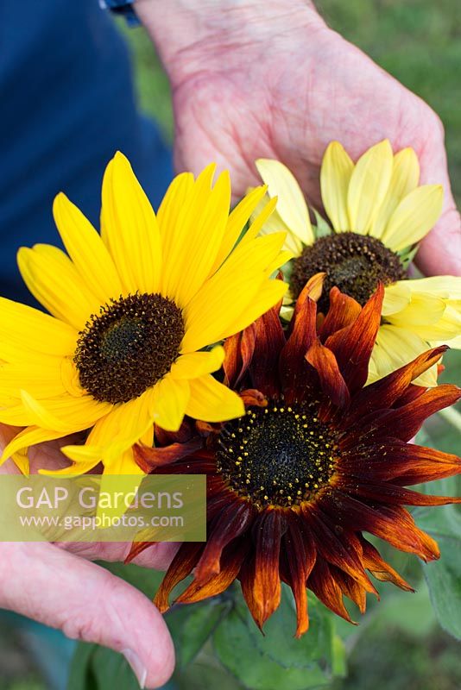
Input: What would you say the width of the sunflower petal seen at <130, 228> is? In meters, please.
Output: ~0.021 meters
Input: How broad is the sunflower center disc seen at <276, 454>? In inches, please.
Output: ~1.7 inches
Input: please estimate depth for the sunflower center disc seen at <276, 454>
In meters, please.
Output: ~0.420 meters
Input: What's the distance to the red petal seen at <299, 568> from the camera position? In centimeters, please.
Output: ~39.1 centimeters
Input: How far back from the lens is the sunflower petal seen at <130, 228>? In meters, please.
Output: ~0.445 meters
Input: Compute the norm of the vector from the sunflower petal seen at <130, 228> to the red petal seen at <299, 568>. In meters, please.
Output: ~0.145 meters
